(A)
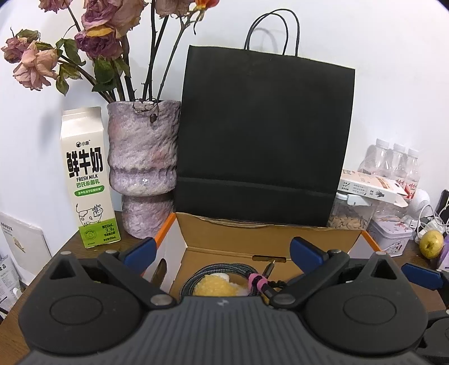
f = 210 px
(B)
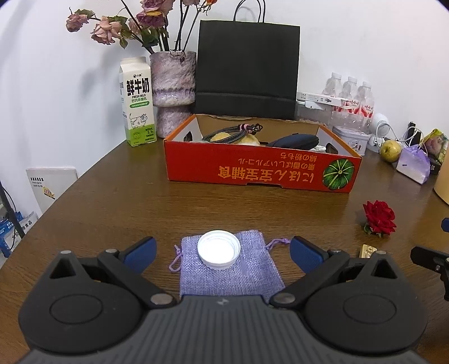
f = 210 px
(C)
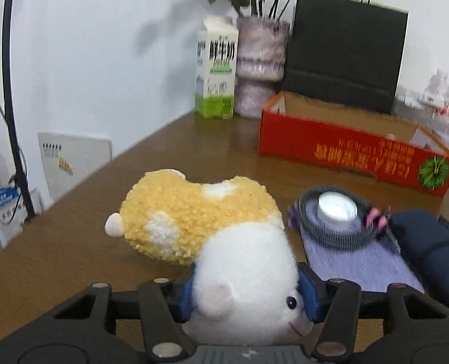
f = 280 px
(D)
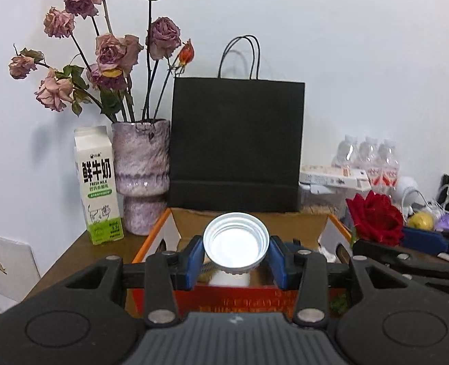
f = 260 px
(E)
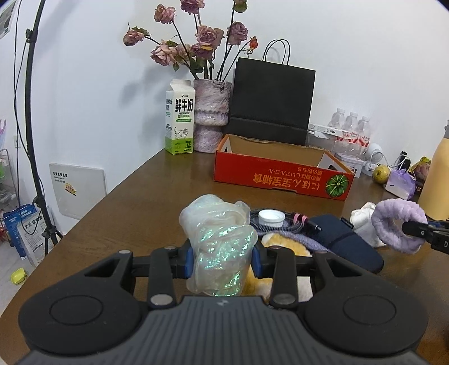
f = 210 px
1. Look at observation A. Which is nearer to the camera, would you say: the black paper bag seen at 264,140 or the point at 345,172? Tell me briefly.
The black paper bag seen at 264,140, it seems.
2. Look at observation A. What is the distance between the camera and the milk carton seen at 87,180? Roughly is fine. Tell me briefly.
Roughly 27 centimetres from the viewpoint.
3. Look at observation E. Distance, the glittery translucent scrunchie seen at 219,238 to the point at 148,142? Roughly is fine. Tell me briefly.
Just about 78 centimetres.
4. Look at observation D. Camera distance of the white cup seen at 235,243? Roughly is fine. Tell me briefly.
14 centimetres, roughly.
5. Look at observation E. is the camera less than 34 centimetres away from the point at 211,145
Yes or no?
no
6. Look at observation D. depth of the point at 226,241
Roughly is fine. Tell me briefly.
14 centimetres or so.
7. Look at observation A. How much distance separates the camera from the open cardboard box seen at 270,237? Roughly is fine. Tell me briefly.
32 centimetres.
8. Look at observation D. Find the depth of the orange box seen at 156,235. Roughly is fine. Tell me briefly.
Roughly 40 centimetres.
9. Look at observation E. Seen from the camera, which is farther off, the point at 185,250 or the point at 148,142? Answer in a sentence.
The point at 148,142 sits farther back.
